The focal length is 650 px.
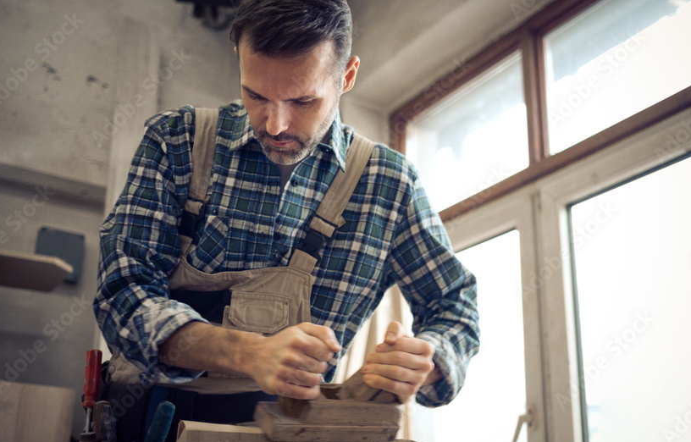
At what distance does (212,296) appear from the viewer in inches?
50.4

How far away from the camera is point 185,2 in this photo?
3355 mm

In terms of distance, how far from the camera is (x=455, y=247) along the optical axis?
2618 millimetres

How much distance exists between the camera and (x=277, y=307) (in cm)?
127

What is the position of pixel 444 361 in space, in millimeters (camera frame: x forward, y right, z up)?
(1149, 175, -249)

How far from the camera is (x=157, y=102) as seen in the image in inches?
123

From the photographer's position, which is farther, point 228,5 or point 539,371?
point 228,5

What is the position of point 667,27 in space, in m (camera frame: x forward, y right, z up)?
(2.04, 1.02, 0.61)

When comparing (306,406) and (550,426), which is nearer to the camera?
(306,406)

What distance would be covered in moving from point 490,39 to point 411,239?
1.57 m

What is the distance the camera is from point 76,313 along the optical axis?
2732 mm

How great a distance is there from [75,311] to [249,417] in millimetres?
1795

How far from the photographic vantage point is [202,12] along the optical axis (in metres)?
3.34

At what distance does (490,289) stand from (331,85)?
1.35 meters

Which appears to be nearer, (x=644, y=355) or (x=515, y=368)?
(x=644, y=355)

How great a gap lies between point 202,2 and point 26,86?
860mm

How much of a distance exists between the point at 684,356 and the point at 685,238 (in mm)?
322

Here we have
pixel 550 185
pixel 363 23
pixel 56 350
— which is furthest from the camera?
pixel 363 23

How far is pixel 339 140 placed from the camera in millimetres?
1431

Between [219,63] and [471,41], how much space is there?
1.41 meters

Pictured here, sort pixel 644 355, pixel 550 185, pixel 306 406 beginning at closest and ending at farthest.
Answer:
1. pixel 306 406
2. pixel 644 355
3. pixel 550 185

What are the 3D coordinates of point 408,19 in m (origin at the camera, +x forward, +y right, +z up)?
(2.83, 0.27, 0.87)

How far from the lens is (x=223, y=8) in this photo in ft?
11.6
